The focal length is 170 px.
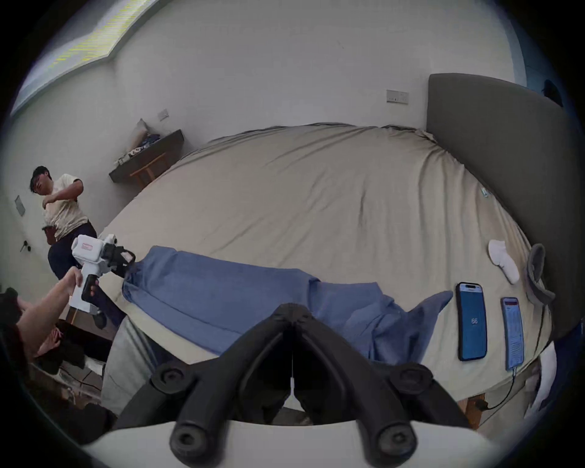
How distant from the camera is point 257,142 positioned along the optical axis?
3.280 feet

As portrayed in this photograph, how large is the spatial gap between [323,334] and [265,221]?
1.234ft

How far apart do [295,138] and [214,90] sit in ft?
3.198

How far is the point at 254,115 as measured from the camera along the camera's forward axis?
1.203 meters

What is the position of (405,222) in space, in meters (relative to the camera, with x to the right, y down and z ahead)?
(0.270, -0.029, 0.357)

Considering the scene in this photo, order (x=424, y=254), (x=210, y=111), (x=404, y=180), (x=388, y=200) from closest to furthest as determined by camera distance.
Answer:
(x=424, y=254)
(x=388, y=200)
(x=404, y=180)
(x=210, y=111)

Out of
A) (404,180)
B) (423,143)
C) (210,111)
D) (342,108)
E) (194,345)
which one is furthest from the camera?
(210,111)

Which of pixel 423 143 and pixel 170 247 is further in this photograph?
pixel 423 143

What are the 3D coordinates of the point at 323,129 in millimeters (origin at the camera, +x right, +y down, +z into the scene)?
(214, -715, 1034)

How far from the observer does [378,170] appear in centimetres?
54.5

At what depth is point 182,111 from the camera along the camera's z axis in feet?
3.983

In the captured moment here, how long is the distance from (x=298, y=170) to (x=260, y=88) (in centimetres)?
103.3

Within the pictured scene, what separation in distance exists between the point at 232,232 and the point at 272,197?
161 millimetres

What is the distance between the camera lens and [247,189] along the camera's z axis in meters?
0.570

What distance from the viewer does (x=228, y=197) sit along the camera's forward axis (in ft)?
1.803

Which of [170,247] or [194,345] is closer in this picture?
[194,345]

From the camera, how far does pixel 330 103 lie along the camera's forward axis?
103.2 cm

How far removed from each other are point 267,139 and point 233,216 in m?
0.778

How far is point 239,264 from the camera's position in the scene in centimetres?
32.5

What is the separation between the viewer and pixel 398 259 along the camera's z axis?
295mm

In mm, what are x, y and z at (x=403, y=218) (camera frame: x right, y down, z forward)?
(271, -40, 366)

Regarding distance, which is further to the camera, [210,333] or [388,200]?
[388,200]

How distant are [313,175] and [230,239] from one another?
1.135 ft
